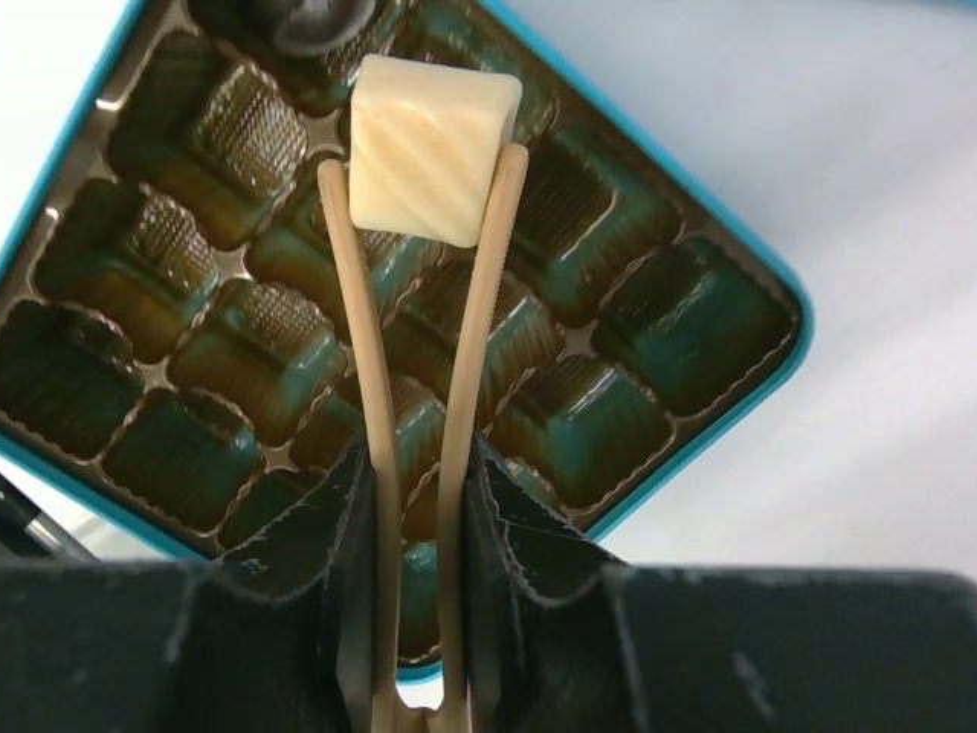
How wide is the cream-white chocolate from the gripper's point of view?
That'd be about 0.9 inches.
